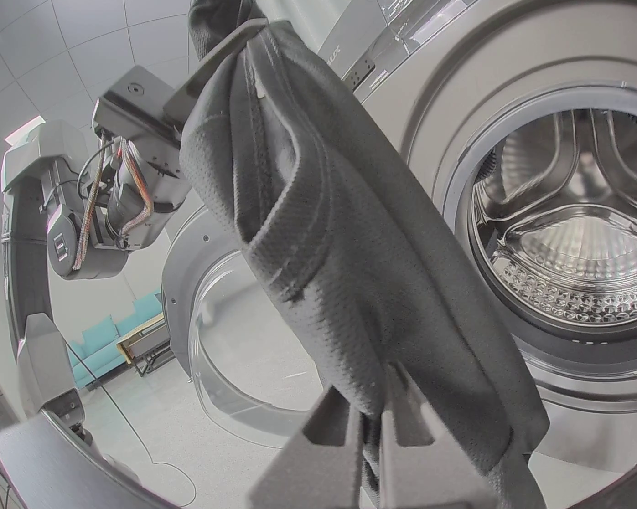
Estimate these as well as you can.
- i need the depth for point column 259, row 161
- 8.2 cm
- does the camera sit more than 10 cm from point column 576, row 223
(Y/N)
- Y
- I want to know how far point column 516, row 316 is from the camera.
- 26.7 cm
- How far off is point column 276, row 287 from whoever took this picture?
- 7.2 cm
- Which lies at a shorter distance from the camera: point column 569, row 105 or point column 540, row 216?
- point column 569, row 105
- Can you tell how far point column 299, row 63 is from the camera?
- 8.6 cm
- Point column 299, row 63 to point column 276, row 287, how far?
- 9.4 cm
